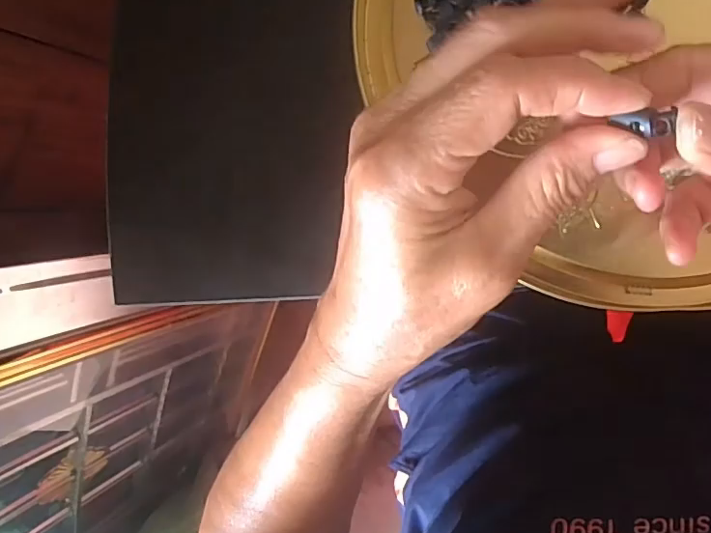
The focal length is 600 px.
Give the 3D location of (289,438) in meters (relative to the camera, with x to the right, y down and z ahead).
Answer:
(-0.033, 0.076, 0.260)

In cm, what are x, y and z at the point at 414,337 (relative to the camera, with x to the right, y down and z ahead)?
(2.0, 2.3, 19.6)

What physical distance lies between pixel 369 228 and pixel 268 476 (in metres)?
0.16

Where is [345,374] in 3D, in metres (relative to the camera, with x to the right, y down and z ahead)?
(-0.004, 0.040, 0.222)

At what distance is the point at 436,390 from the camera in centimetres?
47.3

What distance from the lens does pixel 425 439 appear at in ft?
1.52

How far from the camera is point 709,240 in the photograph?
245 mm

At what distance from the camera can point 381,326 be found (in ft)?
0.65

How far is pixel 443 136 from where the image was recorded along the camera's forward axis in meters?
0.15

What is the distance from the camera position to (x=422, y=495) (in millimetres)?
413

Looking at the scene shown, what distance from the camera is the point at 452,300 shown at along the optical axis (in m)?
0.18

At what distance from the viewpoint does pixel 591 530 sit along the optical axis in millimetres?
261

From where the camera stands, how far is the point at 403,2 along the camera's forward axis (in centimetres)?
27.9
